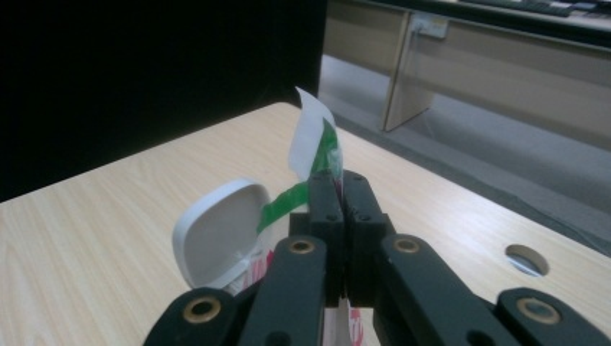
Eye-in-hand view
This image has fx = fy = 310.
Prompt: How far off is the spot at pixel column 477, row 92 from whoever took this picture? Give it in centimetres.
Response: 152

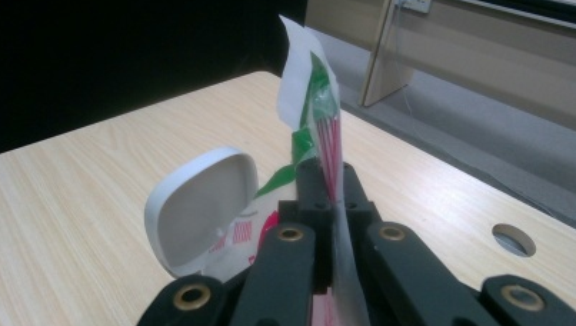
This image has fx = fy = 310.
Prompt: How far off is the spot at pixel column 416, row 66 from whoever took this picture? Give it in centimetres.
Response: 162

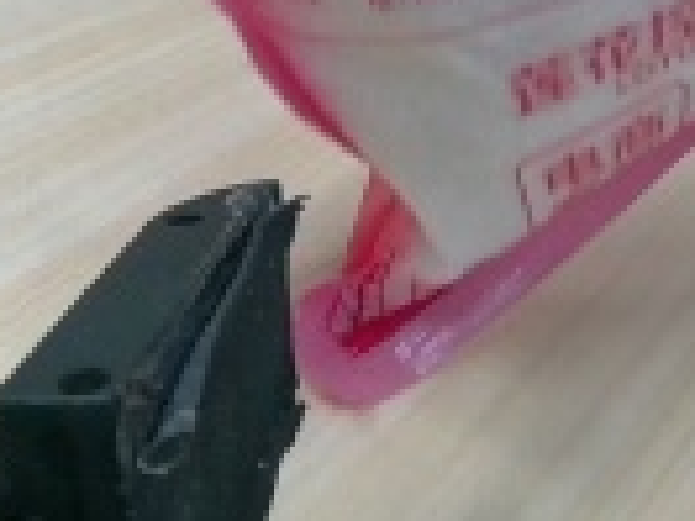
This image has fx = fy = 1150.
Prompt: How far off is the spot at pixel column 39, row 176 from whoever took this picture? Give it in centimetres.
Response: 19

